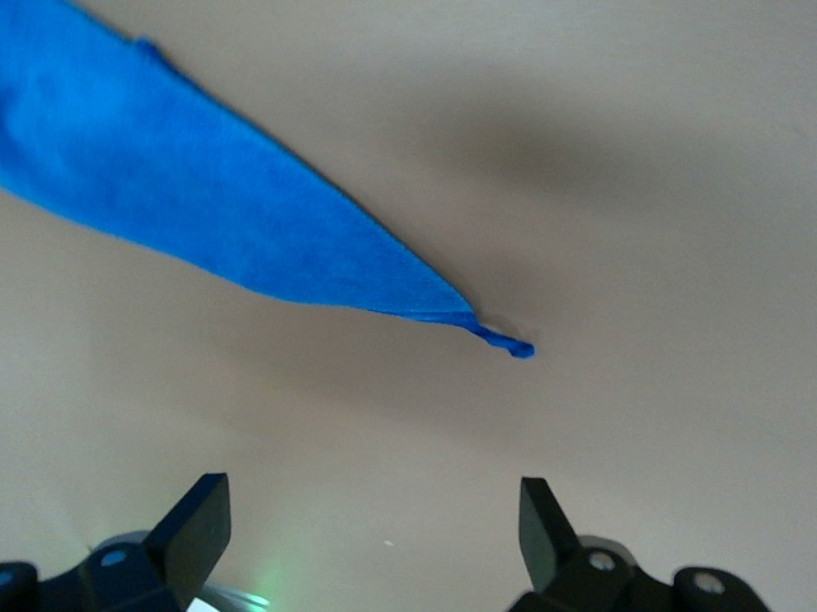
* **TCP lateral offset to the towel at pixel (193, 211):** 5 inches left
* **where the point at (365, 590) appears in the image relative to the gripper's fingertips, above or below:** below
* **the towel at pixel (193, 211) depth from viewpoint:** 12 inches
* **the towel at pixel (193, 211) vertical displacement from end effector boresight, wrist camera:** 4 inches up
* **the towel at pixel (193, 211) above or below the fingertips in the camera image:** above
